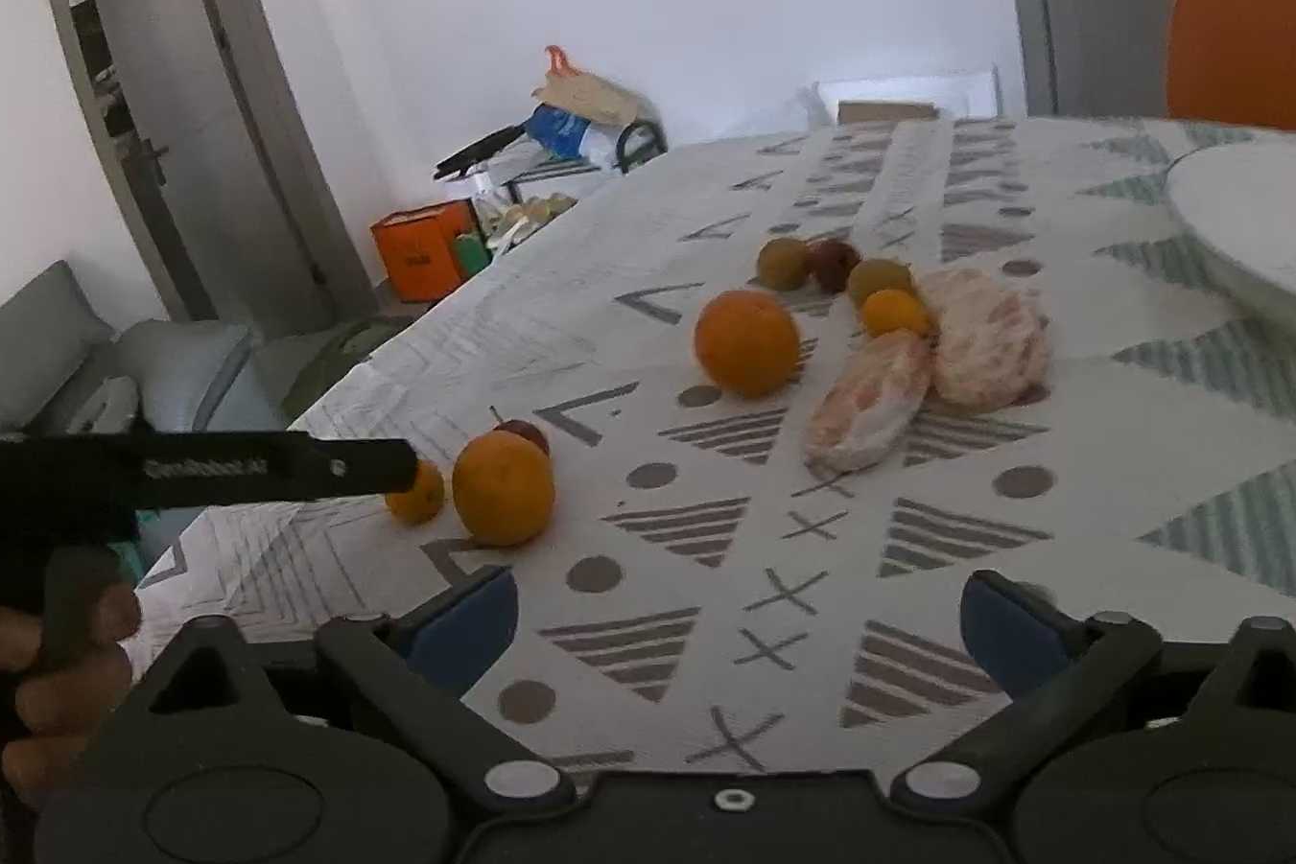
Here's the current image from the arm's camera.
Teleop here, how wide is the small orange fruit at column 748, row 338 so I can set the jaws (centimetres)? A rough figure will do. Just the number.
4
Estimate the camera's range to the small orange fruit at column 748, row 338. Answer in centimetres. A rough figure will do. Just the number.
27
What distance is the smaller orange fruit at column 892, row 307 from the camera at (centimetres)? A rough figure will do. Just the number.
28
